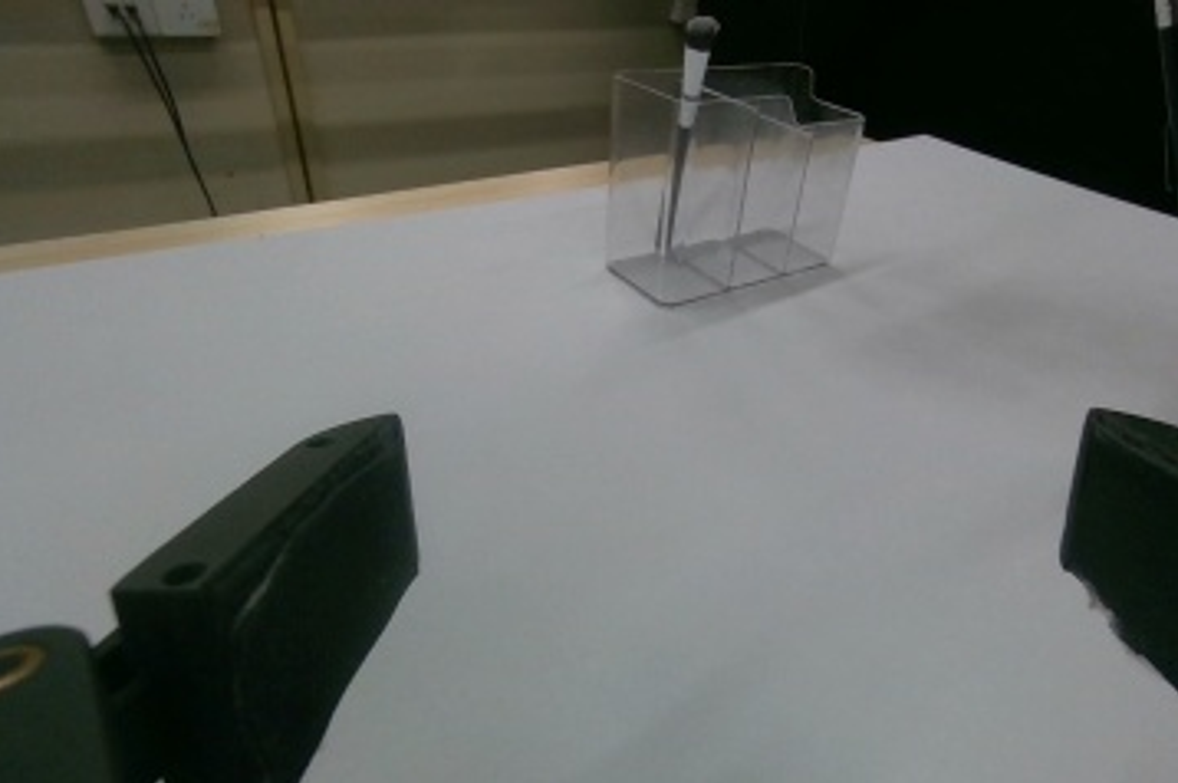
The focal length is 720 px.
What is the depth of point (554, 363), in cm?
31.1
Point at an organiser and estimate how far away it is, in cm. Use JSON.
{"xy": [728, 189], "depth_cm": 34.0}
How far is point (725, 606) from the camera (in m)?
0.212
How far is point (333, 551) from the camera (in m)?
0.071
